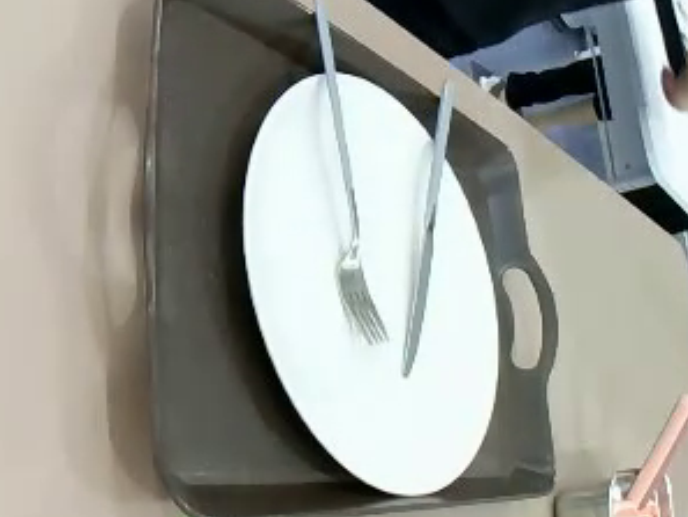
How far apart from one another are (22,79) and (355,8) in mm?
300

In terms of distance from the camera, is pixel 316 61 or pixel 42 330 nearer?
pixel 42 330

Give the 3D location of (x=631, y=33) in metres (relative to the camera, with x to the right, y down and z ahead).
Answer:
(0.480, -0.389, 1.343)

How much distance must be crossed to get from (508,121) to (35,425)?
1.872 feet

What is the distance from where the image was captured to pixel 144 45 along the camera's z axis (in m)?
0.414

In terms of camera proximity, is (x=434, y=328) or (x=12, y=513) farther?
(x=434, y=328)

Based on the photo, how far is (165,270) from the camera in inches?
15.39

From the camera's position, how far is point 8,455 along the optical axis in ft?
0.990

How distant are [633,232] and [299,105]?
0.687 m

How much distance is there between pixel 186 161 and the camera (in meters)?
0.416

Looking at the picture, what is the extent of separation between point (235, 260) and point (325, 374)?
3.05 inches

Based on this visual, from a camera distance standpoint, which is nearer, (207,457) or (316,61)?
(207,457)

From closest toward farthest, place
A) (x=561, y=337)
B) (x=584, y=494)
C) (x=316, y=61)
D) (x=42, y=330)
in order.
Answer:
(x=42, y=330), (x=316, y=61), (x=584, y=494), (x=561, y=337)

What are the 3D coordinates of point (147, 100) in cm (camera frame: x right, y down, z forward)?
(-9.9, -7.8, 40.8)

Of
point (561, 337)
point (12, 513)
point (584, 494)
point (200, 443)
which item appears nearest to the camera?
point (12, 513)

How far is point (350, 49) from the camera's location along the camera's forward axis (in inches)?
20.87

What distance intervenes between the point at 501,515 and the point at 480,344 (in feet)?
0.432

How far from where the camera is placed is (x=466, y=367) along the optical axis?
0.558 metres

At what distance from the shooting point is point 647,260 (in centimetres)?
105.5

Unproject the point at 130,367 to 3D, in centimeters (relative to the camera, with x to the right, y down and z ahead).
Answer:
(-9.4, 4.7, 36.1)

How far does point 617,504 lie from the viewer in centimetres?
63.1

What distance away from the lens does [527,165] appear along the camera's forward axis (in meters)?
0.785

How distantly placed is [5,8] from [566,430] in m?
0.575
